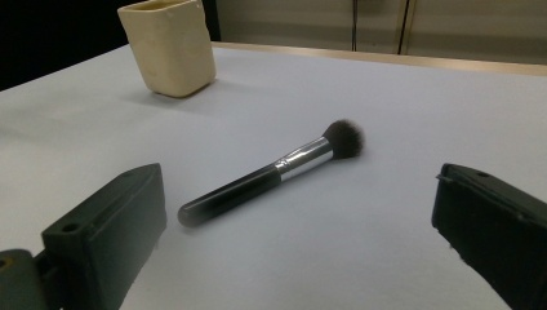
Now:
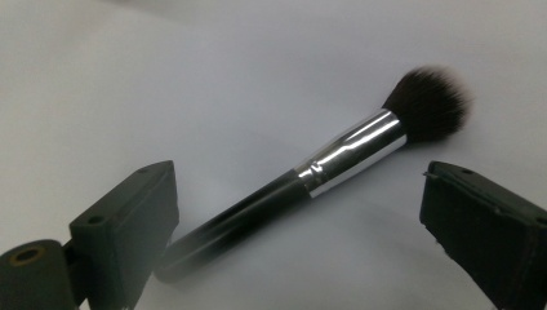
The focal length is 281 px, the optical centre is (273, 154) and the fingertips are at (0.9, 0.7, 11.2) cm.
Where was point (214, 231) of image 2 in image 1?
[217, 196]
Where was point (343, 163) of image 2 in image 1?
[300, 162]
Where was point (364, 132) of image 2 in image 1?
[311, 145]
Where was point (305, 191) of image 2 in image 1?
[279, 175]
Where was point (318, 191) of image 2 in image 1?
[285, 177]
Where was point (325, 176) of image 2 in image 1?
[290, 167]
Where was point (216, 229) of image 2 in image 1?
[218, 195]
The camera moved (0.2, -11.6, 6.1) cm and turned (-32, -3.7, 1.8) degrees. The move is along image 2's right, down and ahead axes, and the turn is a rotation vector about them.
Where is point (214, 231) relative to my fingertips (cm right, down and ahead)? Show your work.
Same point in image 1: (217, 196)
Lens distortion: small
Corrected for the turn = (217, 196) rotated by (32, 3.7, -1.8) degrees = (231, 34)
Shift in y = 34 - 231 = -197 px
Pixels from centre = 34 - 154 = -120 px
Depth = (focal length * move down - pixels from centre * move ahead) / shift = (281 * (-11.6) - (-120) * 6.1) / (-197) = (-3259.6 - (-732)) / (-197) = -2527.6 / (-197) = 12.8 cm
Right of the camera = (x - centre x) * depth / focal length = (214 - 273) * 12.8 / 281 = -2.7 cm
Down from the camera = (y - centre y) * depth / focal length = (231 - 154) * 12.8 / 281 = 3.5 cm
From the fingertips = (right, down, depth) - fingertips = (-2.7, 3.5, 12.8) - (0.9, 0.7, 11.2) = (-3.6, 2.8, 1.6) cm
Between the fingers? no
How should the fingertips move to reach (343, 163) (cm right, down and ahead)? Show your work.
Same point in image 1: (300, 162)
Lens distortion: small
Corrected for the turn = (300, 162) rotated by (32, 3.7, -1.8) degrees = (322, -13)
Shift in y = -13 - 163 = -176 px
Pixels from centre = -13 - 154 = -167 px
Depth = (focal length * move down - pixels from centre * move ahead) / shift = (281 * (-11.6) - (-167) * 6.1) / (-176) = (-3259.6 - (-1018.7)) / (-176) = -2240.9 / (-176) = 12.7 cm
Right of the camera = (x - centre x) * depth / focal length = (343 - 273) * 12.7 / 281 = 3.2 cm
Down from the camera = (y - centre y) * depth / focal length = (163 - 154) * 12.7 / 281 = 0.4 cm
From the fingertips = (right, down, depth) - fingertips = (3.2, 0.4, 12.7) - (0.9, 0.7, 11.2) = (2.3, -0.3, 1.5) cm
Between the fingers? maybe
